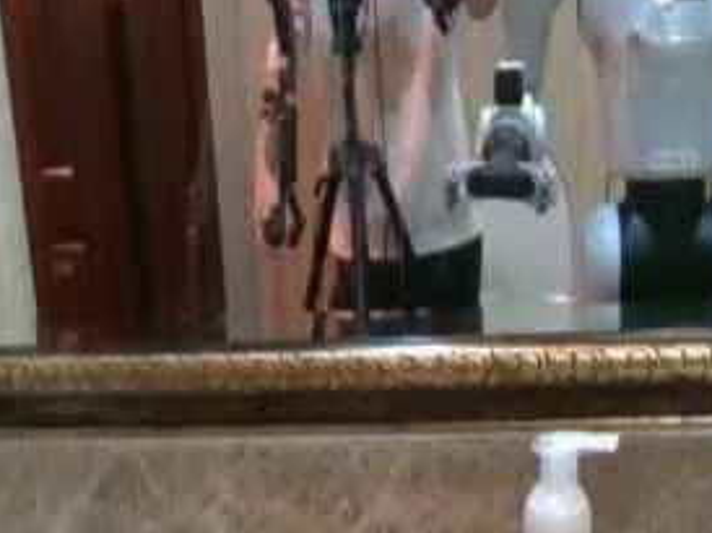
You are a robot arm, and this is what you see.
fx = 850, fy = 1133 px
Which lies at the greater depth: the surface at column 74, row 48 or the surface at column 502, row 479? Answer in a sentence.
Between the surface at column 74, row 48 and the surface at column 502, row 479, the object deeper in the scene is the surface at column 74, row 48.
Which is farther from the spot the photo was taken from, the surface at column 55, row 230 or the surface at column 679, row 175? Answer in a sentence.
Out of the surface at column 55, row 230 and the surface at column 679, row 175, the one further from the camera is the surface at column 55, row 230.
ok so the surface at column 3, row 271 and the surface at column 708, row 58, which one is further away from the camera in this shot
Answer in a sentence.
Of the surface at column 3, row 271 and the surface at column 708, row 58, the one with the larger depth is the surface at column 3, row 271.
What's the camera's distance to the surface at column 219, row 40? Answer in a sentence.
The photo places the surface at column 219, row 40 at a depth of 6.6 ft.
